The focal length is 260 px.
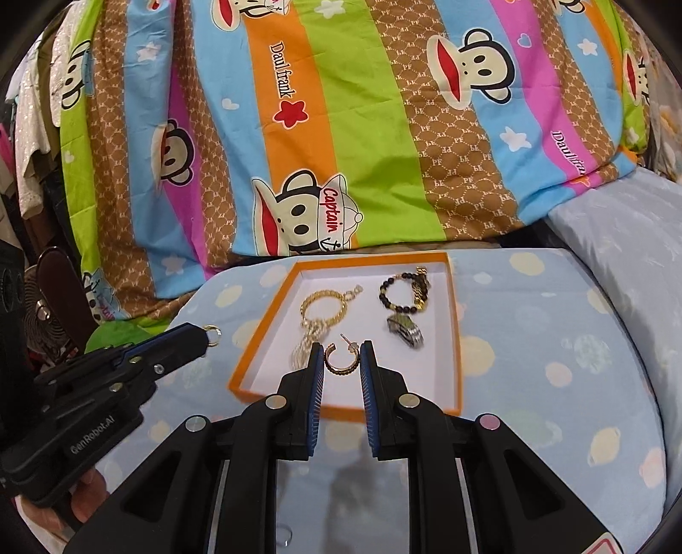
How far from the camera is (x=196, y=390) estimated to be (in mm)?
271

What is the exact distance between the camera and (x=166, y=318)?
1.836 feet

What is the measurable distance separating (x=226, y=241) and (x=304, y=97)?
350 millimetres

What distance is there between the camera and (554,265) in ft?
0.90

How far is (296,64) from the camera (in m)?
0.40

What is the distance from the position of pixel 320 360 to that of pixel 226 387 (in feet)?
0.72

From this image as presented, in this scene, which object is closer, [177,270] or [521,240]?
[521,240]

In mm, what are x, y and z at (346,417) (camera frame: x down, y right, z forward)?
(109, 3, 202)

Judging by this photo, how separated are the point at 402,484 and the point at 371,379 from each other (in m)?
0.13

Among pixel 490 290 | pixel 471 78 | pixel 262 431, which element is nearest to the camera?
pixel 262 431

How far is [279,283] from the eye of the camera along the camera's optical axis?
40.1cm

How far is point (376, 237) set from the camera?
0.46m

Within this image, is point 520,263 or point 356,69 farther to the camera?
point 356,69

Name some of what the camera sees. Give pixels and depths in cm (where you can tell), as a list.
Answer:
- orange-rimmed white box (451, 307)
- gold ring (212, 333)
- striped cartoon monkey blanket (362, 127): 42.7 cm
- black bead bracelet (403, 292)
- hoop earring (341, 362)
- cushion (554, 362): 18.2 cm

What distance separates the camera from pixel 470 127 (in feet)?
1.26

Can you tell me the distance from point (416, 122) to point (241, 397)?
1.662 ft

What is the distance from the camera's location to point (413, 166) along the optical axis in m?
0.42

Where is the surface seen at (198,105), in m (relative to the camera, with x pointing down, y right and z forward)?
(-0.446, -0.355, 0.464)
